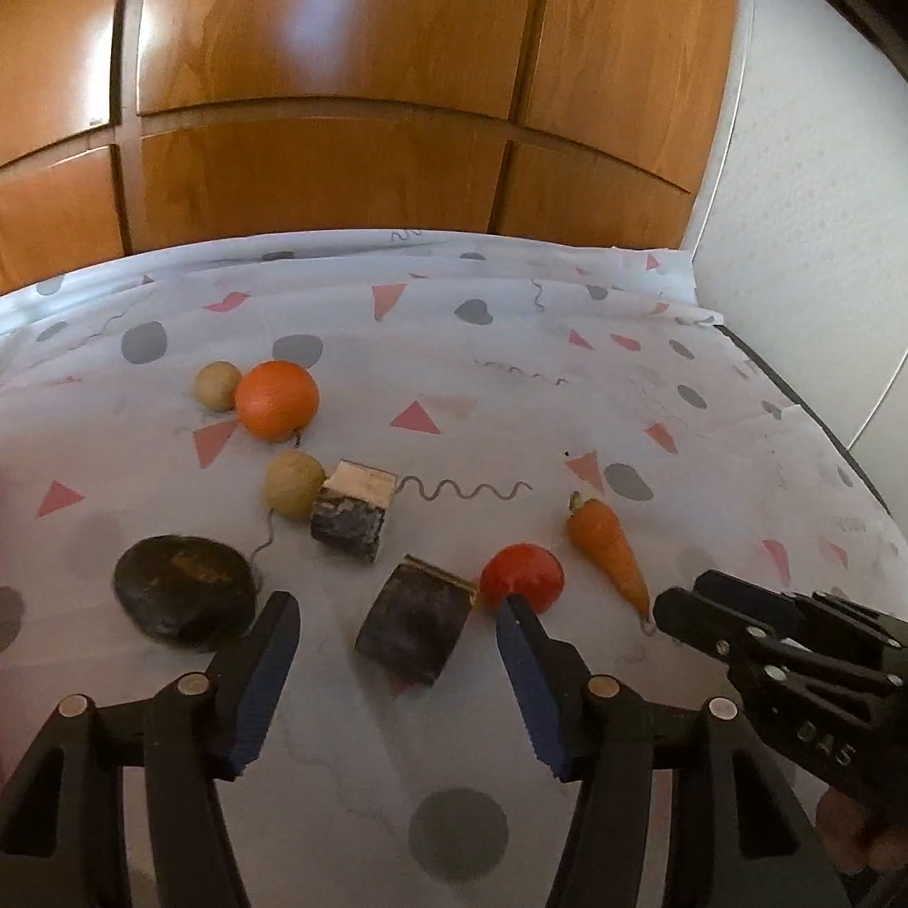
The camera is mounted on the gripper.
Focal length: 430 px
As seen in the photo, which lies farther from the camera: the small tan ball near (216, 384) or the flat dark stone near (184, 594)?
The small tan ball is deeper.
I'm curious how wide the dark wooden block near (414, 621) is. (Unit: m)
Around 0.026 metres, I'd say.
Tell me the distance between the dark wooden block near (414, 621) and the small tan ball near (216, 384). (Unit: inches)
Best guess: 6.2 inches.
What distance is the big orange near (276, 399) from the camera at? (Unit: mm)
That's 178 millimetres.
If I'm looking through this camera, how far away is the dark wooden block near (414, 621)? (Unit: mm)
Depth: 114 millimetres.
